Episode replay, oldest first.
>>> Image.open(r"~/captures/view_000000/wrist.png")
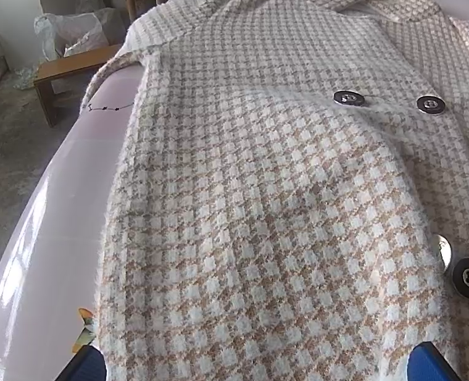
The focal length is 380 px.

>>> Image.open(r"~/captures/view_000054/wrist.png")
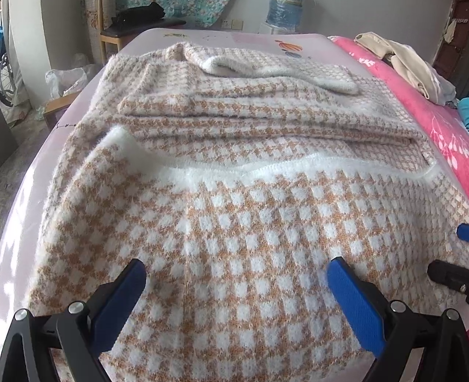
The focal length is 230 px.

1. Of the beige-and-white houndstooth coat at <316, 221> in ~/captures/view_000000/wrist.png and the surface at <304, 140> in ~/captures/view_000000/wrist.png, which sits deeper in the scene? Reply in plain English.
The surface at <304, 140> in ~/captures/view_000000/wrist.png is deeper.
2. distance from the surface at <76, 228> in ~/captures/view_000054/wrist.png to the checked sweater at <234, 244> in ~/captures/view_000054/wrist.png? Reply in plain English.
Estimated: 9.7 cm.
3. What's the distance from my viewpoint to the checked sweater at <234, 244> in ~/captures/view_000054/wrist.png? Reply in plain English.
Close to 12.2 cm.
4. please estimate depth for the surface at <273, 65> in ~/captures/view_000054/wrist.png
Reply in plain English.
It's roughly 25.9 cm from the lens.
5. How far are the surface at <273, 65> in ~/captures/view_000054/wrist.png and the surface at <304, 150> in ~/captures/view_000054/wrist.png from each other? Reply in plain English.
roughly 14.3 cm
